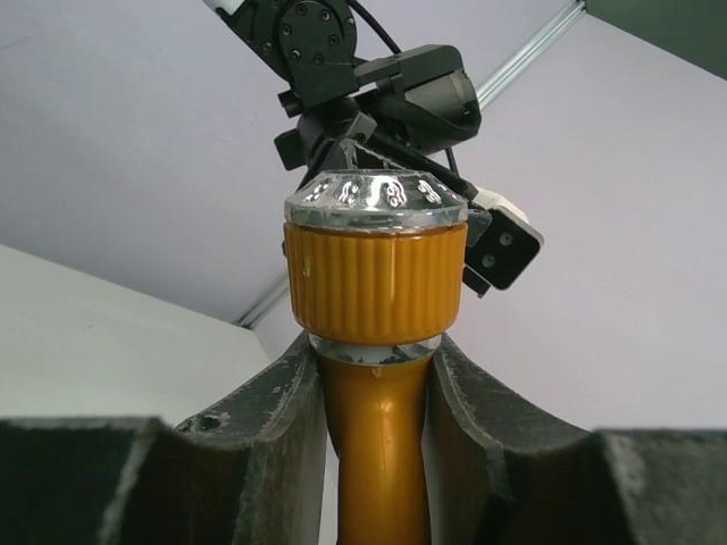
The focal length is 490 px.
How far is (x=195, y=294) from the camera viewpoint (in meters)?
0.958

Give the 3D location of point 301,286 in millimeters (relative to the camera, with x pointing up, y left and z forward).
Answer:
(-3, 13, 102)

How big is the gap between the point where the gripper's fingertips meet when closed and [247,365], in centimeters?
80.4

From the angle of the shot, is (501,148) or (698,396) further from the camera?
(501,148)

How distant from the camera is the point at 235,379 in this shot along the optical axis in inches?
32.86

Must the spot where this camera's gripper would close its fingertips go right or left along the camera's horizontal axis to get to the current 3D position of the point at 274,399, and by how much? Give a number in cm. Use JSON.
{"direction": "left", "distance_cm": 2.0}

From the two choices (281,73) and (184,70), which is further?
(184,70)

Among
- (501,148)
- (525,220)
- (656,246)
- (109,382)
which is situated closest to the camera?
(525,220)

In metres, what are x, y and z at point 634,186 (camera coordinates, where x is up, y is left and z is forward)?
(0.141, -0.445, 0.784)

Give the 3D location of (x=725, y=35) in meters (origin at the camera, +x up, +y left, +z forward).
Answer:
(0.889, -1.357, 1.771)

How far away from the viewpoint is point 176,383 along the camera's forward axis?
70.4 cm

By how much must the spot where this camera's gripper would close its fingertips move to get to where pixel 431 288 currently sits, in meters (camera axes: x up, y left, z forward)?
(0.014, -0.010, -0.051)

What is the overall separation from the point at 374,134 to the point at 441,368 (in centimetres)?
17.2

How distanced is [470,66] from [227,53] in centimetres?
46.0

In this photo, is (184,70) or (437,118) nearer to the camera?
(437,118)

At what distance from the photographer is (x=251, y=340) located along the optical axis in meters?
1.002

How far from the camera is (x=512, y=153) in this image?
914 mm

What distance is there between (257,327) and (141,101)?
0.529m

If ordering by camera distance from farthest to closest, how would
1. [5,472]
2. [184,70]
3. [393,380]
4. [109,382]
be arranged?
1. [184,70]
2. [109,382]
3. [393,380]
4. [5,472]

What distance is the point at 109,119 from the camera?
2.203ft

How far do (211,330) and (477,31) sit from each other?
2.372ft

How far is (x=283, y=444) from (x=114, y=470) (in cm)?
3.8

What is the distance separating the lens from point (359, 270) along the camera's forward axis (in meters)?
0.094

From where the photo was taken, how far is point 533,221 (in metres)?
0.850

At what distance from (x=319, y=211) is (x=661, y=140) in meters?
0.882

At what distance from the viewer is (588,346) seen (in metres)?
0.740

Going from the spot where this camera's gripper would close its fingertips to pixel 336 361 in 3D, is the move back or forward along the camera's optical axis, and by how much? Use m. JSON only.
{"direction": "back", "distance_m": 0.044}
